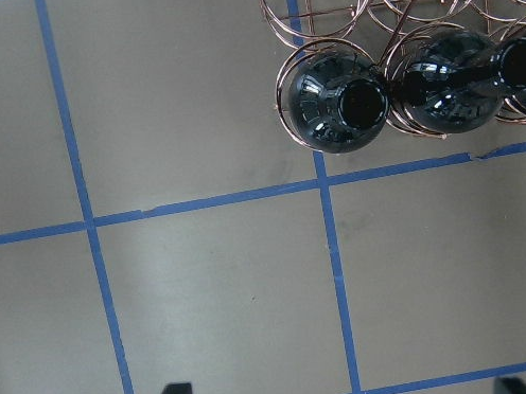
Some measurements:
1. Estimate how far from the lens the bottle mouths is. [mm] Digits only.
248
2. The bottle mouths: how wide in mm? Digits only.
23
